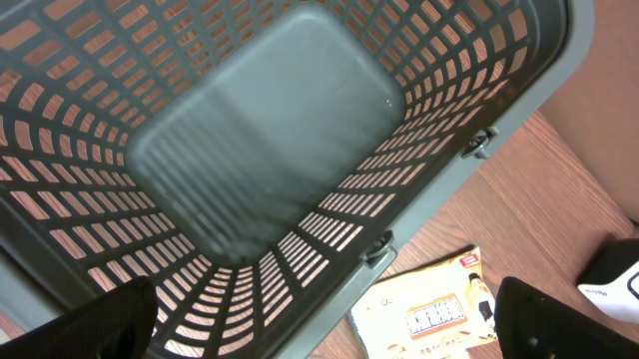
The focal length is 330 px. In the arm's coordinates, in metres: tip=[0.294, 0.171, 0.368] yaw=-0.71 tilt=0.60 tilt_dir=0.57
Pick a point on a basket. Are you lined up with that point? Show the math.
Basket: at (245, 136)
Going straight down, the gripper lands at: (268, 234)
Error right in the image: about -0.036 m
Error up in the image: about 0.134 m
Image right, in the arm's axes = (cos(yaw), sin(yaw)) = (cos(-0.71), sin(-0.71)) = (0.758, -0.652)
Image up, in the arm's axes = (-sin(yaw), cos(yaw)) = (0.652, 0.758)
Move = error right * image right + error up * image up = -0.036 * (0.758, -0.652) + 0.134 * (0.652, 0.758) = (0.060, 0.125) m
Target = tip + move = (0.294, 0.171) + (0.060, 0.125) = (0.354, 0.296) m
Length of the move = sqrt(0.060^2 + 0.125^2) = 0.139 m
Lined up (within 0.02 m)? 0.139 >= 0.02, so no
